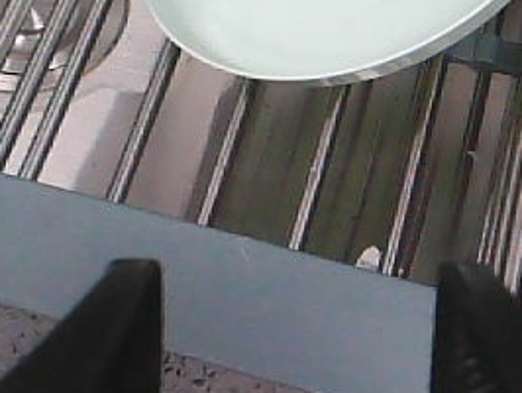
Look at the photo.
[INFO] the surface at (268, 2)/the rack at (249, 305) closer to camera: The rack at (249, 305)
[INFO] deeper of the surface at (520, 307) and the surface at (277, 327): The surface at (277, 327)
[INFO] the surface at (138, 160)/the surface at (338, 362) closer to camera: The surface at (338, 362)
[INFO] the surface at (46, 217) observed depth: 26.7cm
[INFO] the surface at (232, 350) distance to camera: 25.1cm
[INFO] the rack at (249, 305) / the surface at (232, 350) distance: 1.2cm
